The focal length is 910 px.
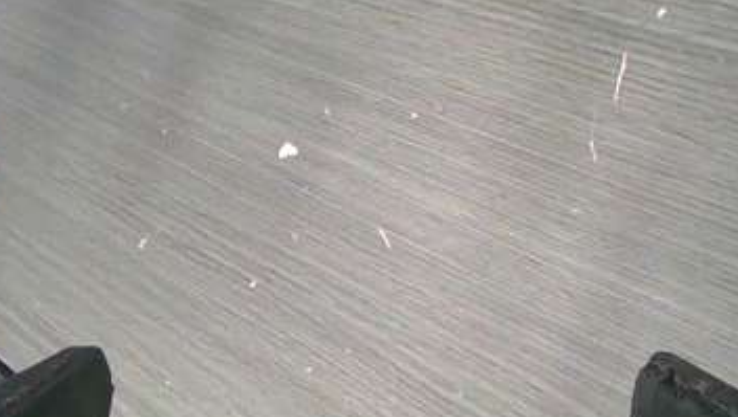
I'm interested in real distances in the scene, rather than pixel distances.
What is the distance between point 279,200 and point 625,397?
0.18 m

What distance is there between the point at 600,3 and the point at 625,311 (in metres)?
0.11

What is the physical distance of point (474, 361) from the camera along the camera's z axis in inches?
13.63

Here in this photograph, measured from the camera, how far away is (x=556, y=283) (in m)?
0.33

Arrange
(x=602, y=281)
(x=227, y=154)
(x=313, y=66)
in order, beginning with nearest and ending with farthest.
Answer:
(x=602, y=281), (x=313, y=66), (x=227, y=154)

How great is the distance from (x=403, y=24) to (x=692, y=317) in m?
0.16

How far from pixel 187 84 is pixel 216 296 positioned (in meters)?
0.10

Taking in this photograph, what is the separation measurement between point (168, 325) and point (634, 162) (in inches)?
9.77

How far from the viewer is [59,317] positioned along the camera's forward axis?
506 mm

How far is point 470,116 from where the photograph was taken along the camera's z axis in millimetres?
350

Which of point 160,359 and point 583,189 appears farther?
point 160,359

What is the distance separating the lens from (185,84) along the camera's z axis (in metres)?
0.45

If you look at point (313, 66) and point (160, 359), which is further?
point (160, 359)

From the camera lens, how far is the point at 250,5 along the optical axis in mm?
421

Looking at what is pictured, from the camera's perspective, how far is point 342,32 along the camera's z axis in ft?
1.27

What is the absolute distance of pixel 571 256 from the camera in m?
0.32

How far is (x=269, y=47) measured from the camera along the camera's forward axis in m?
0.41

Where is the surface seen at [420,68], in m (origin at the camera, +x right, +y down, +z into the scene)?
(0.021, -0.055, 0.364)

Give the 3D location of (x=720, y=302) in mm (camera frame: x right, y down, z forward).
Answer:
(114, 31, 292)

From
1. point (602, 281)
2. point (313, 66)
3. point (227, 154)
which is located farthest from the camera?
point (227, 154)

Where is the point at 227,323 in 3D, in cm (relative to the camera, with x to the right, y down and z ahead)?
(-6.7, 5.5, 42.7)

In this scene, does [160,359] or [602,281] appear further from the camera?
[160,359]

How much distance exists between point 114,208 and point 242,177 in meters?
0.10
